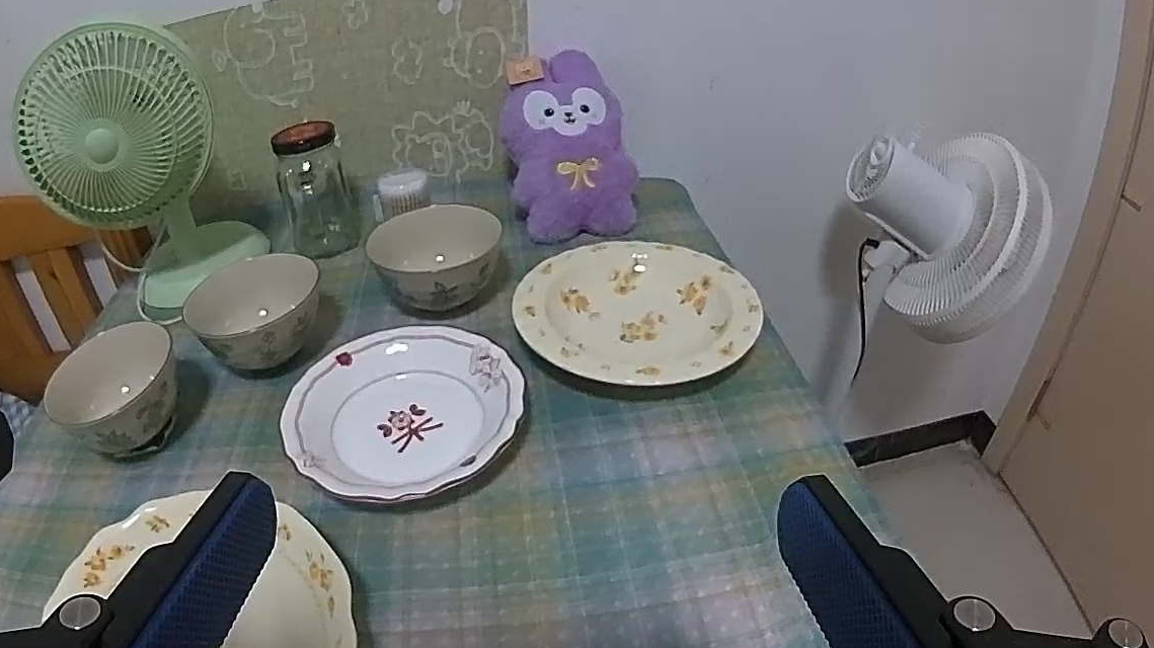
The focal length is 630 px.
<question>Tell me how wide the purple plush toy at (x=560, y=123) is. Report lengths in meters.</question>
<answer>0.119 meters.</answer>
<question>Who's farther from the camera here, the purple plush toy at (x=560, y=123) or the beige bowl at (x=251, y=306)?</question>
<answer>The purple plush toy.</answer>
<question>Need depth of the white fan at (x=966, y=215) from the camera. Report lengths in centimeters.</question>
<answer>62.4 centimeters.</answer>
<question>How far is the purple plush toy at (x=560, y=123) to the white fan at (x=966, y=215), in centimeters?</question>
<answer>51.1 centimeters.</answer>
